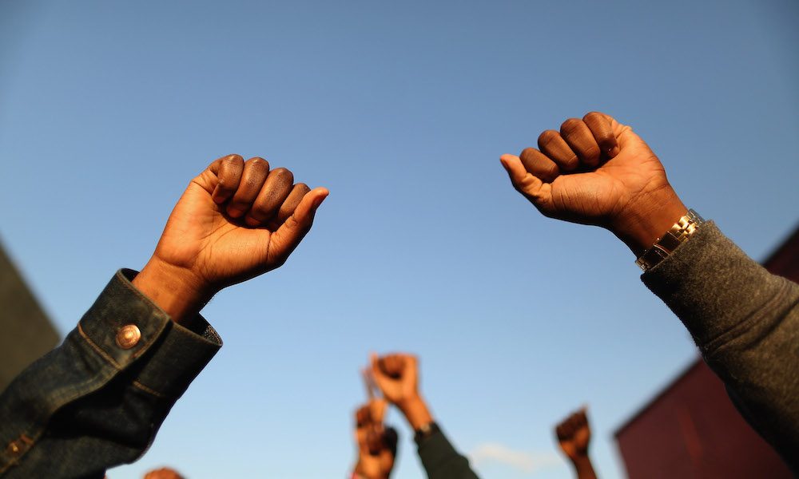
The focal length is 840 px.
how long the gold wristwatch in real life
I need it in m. 0.072 m
